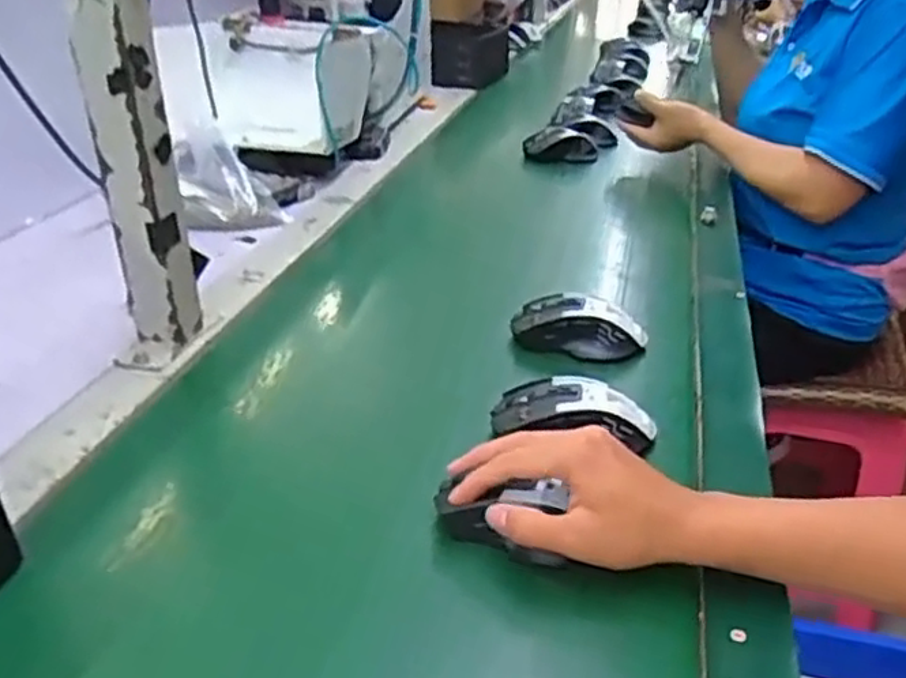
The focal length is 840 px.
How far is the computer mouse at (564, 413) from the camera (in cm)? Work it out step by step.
Edges: (492, 408), (657, 429)
Real span: about 12.1 cm
Span in the image = sqrt((657 - 492)^2 + (429 - 408)^2) = 166 px
Depth = focal length * real span / span in the image = 840 * 12.1 / 166 = 61.2 cm
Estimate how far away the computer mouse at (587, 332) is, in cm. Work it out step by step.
Edges: (511, 318), (647, 342)
Real span: about 12.0 cm
Span in the image = sqrt((647 - 511)^2 + (342 - 318)^2) = 138 px
Depth = focal length * real span / span in the image = 840 * 12.0 / 138 = 73.0 cm
